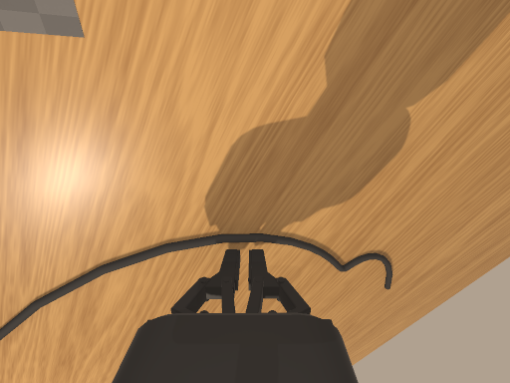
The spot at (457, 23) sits 19.9 cm from the gripper's fingertips.
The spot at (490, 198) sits 26.9 cm from the gripper's fingertips.
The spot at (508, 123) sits 23.8 cm from the gripper's fingertips.
